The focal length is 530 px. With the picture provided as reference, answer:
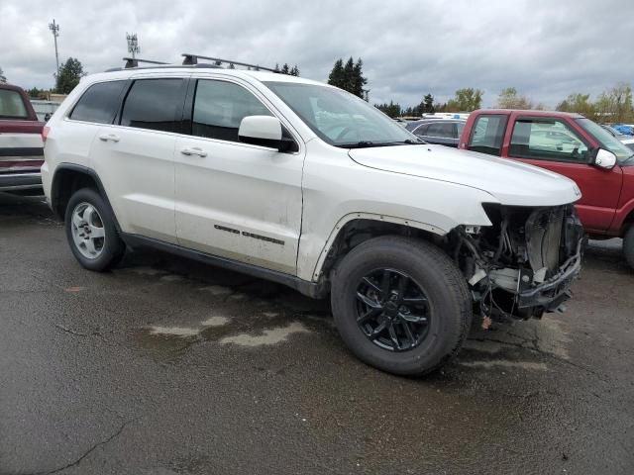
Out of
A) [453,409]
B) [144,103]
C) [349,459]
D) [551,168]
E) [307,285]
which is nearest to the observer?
[349,459]

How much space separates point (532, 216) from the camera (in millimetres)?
3166

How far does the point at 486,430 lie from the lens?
282 centimetres

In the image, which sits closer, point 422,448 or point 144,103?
point 422,448

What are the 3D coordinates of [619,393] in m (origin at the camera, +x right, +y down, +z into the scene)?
(1.87, 0.96, 3.26)

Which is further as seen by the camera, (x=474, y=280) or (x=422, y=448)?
(x=474, y=280)

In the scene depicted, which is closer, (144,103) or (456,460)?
(456,460)

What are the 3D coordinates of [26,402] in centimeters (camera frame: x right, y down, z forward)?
(-160, 91, 290)

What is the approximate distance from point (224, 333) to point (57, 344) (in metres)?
1.13

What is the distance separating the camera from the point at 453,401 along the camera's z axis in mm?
3094

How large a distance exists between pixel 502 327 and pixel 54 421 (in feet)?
10.6

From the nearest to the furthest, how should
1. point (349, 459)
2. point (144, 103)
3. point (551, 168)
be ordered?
point (349, 459)
point (144, 103)
point (551, 168)

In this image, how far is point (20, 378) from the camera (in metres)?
3.15

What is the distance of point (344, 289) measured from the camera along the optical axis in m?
3.38

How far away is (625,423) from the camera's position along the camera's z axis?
2.93 metres

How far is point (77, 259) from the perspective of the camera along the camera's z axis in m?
5.24

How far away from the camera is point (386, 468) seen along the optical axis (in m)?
2.49

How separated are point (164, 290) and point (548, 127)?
4.84m

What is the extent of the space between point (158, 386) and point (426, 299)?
1664 millimetres

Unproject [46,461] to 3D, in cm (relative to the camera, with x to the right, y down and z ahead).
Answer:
(-124, 103, 243)

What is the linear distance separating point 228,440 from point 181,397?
20.3 inches

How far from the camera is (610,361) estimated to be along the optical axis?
146 inches

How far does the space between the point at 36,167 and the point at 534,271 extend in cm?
701
